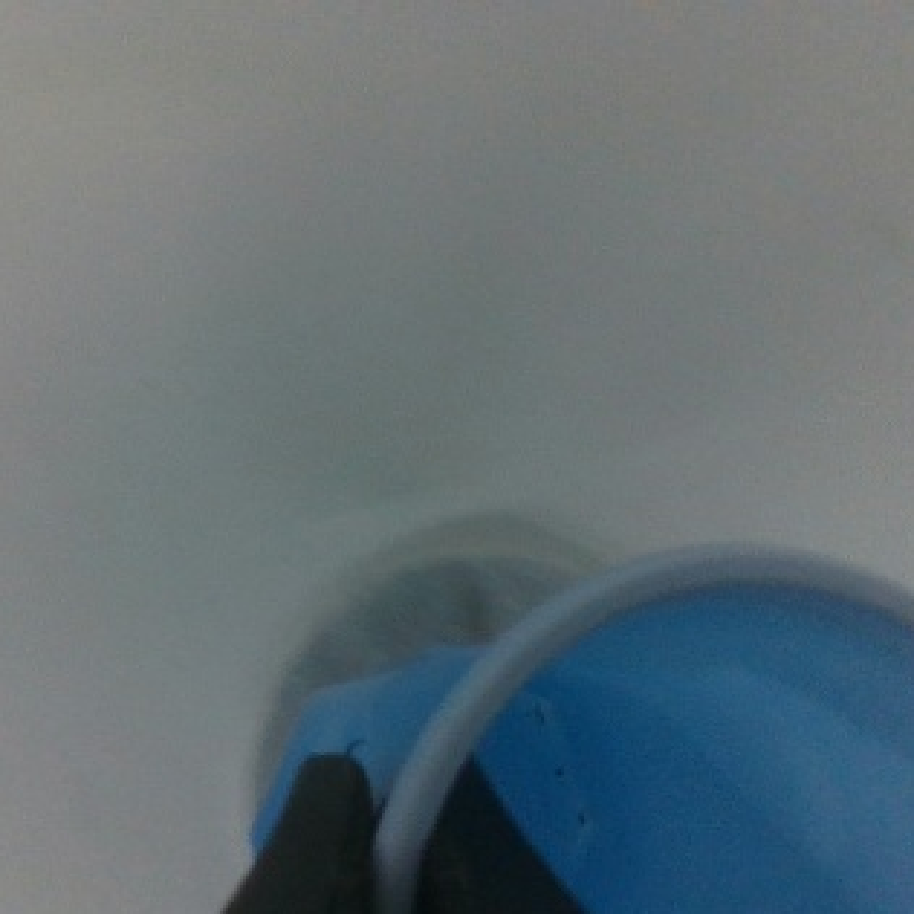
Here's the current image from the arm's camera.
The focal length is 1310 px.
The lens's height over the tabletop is 25 centimeters.
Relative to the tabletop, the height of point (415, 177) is 0 centimeters.
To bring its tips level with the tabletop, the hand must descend 13 centimeters.
